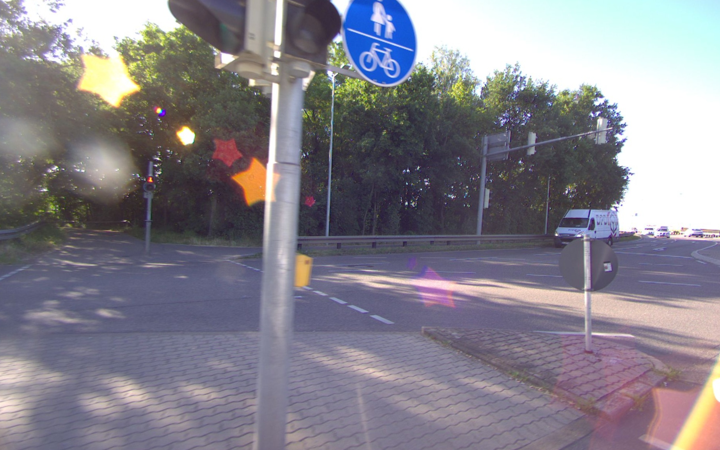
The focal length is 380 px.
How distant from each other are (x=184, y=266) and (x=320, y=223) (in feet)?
37.4

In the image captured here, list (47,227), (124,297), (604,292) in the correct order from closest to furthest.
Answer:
1. (124,297)
2. (604,292)
3. (47,227)

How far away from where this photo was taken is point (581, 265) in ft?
14.5

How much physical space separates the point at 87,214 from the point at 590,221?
4544 cm

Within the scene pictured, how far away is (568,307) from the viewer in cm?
690

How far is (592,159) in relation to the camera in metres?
33.5

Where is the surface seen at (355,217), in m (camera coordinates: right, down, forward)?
(-0.29, -0.43, 25.28)

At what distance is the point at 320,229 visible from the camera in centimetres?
2136

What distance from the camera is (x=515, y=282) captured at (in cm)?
930

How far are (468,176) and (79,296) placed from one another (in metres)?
26.1

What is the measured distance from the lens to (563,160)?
2667 cm

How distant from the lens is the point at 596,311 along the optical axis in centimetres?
665

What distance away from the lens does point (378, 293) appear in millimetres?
7477

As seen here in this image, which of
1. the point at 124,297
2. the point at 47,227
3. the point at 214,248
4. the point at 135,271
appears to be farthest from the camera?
the point at 47,227

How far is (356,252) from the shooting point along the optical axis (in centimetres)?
1680

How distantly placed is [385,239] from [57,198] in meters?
39.2

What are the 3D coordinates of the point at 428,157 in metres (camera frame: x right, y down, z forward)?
(5.16, -4.88, 28.89)

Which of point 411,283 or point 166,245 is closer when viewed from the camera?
point 411,283

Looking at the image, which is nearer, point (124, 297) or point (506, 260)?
point (124, 297)

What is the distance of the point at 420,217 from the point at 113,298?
21.4 metres

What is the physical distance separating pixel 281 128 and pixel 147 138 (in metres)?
21.2

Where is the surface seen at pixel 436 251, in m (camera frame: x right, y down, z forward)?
(3.64, 1.20, 18.27)

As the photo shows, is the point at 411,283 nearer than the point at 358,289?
No
